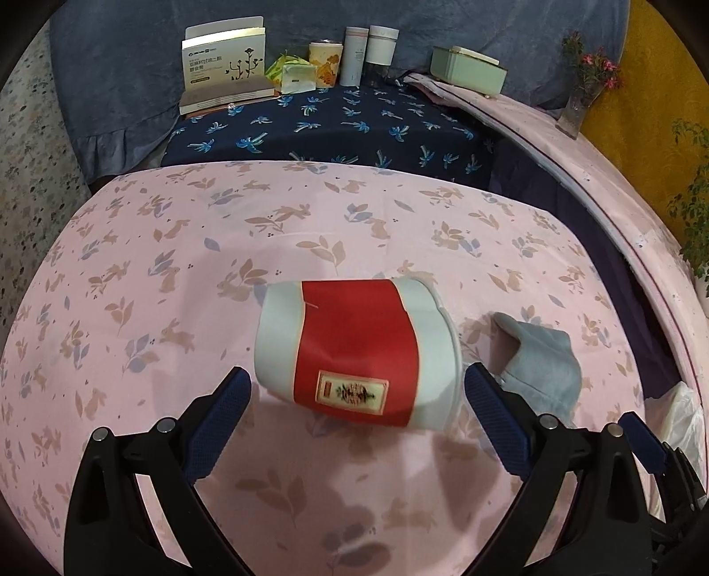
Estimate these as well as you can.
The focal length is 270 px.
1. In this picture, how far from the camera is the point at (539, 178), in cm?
I'd estimate 49.3 cm.
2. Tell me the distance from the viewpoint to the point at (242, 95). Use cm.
42.3 cm.
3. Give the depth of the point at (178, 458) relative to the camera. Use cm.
Somewhere near 5.3 cm.
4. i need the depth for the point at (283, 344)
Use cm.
Estimated at 10.0 cm.
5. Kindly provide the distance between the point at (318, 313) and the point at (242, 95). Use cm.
approx 55.7 cm
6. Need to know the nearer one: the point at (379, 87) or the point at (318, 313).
The point at (318, 313) is closest.
